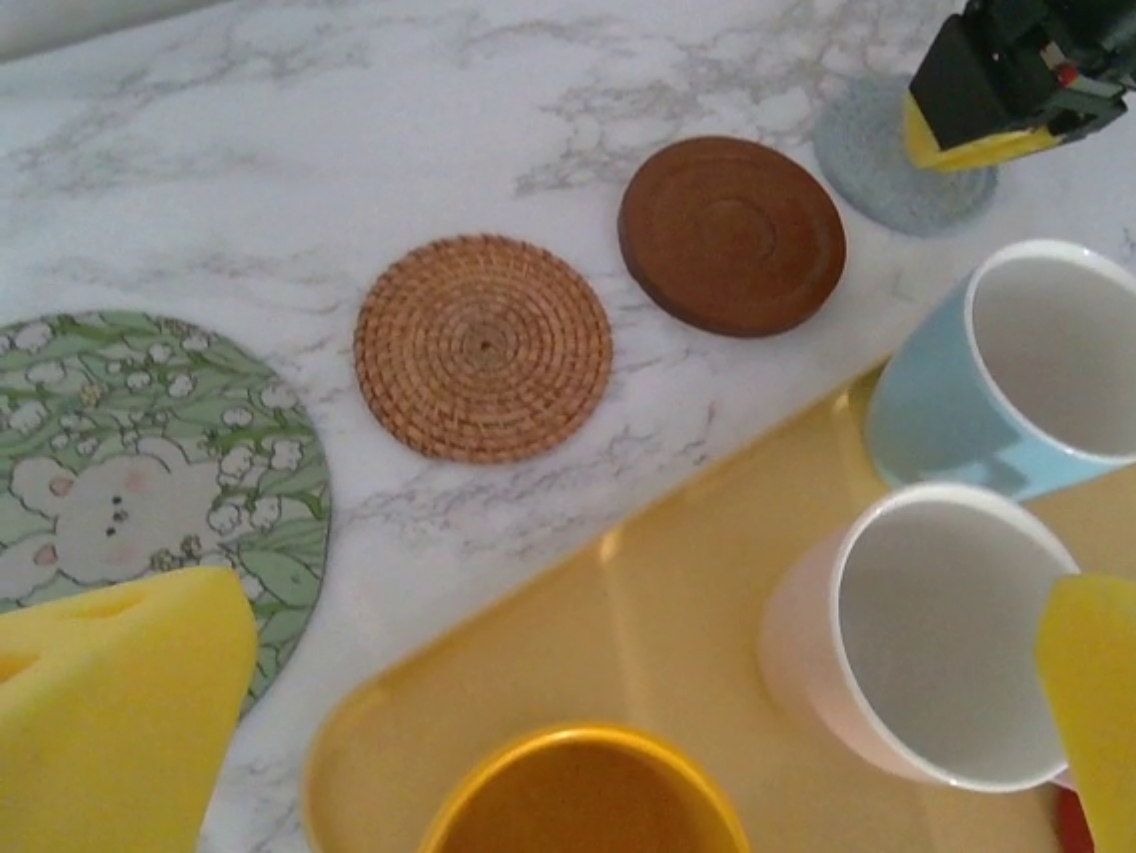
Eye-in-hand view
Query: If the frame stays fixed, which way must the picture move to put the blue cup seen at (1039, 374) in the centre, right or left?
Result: left
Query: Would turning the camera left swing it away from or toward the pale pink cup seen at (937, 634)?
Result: away from
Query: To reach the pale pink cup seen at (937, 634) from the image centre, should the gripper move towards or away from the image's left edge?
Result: away from
